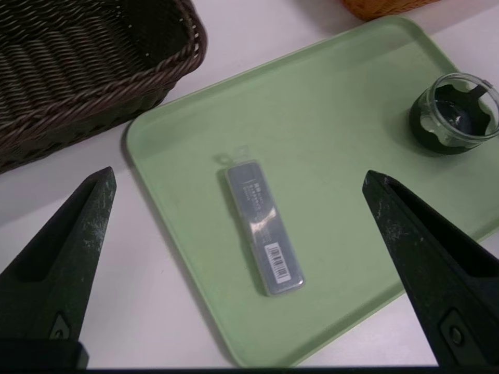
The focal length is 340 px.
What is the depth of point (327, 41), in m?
0.392
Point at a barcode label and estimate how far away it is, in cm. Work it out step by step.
Pixel: (273, 250)
Opposite edges: (270, 244), (284, 281)
Size in the image = √((284 - 270)² + (281 - 244)²) = 40 px
Actual size ≈ 3.4 cm
Distance = focal length · actual size / size in the image = 340 · 3.4 / 40 = 28.9 cm
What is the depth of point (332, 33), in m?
0.410
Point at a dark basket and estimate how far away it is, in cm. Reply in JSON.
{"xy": [16, 76], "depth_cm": 34.2}
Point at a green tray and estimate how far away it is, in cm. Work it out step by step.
Pixel: (312, 108)
Opposite edges: (282, 57), (402, 291)
Size in the image = √((402 - 282)² + (291 - 57)²) = 263 px
Actual size ≈ 27.3 cm
Distance = focal length · actual size / size in the image = 340 · 27.3 / 263 = 35.3 cm
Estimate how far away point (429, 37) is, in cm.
40.4
